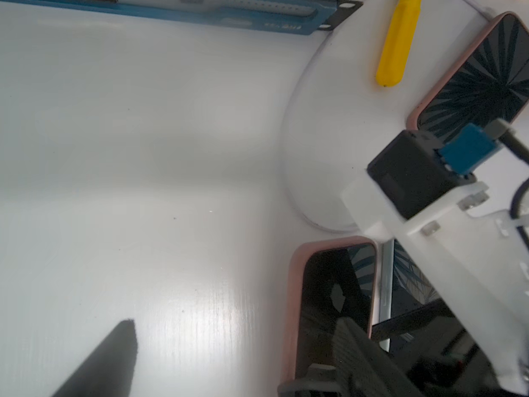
Judging by the wrist camera, the tool tip reaches alignment with the phone located at (502, 70) by moving up.
Lining my fingers up with the yellow-handled screwdriver takes a sideways move of 0.145 m right.
In the gripper's own frame, the yellow-handled screwdriver's up/down displacement from the approach line is 0.092 m up.
For the fingers to line up with the phone located at (502, 70), the hand should shift 0.243 m right.
